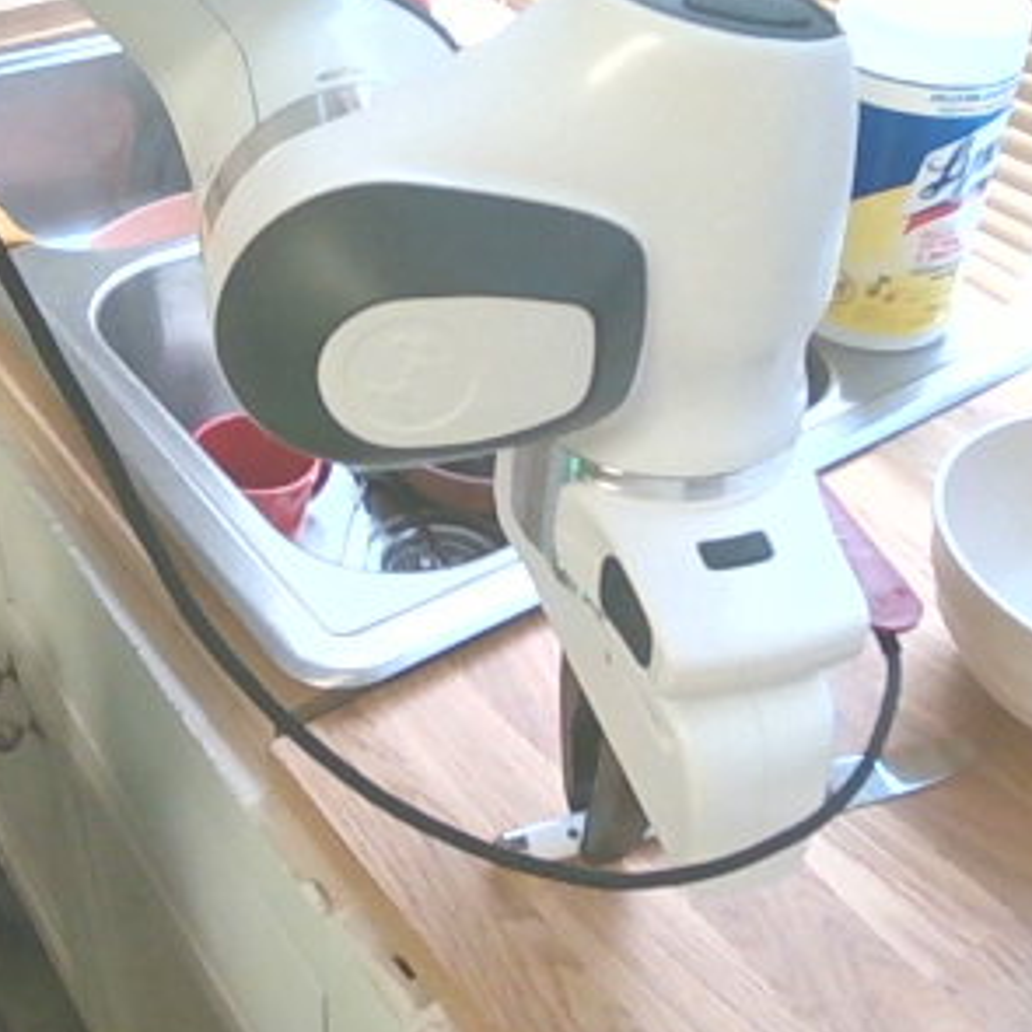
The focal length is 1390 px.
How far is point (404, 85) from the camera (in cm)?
35.6
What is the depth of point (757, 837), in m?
0.402
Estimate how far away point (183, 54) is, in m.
0.419
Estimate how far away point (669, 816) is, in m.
0.418
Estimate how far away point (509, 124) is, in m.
0.337
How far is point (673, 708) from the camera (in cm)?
38.8
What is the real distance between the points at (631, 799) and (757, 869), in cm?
8.2
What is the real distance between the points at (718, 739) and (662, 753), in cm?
3.5
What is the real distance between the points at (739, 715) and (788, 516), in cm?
5.9
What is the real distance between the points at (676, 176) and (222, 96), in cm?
14.3
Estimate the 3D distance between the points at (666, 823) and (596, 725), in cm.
11.3
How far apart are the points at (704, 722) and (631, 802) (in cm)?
11.6
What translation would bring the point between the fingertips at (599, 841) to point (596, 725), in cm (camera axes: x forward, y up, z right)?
-2.0, 5.1, -0.5
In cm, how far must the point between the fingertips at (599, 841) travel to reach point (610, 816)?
6.1
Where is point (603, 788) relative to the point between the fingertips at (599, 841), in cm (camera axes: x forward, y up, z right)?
-5.1, 3.4, -0.7
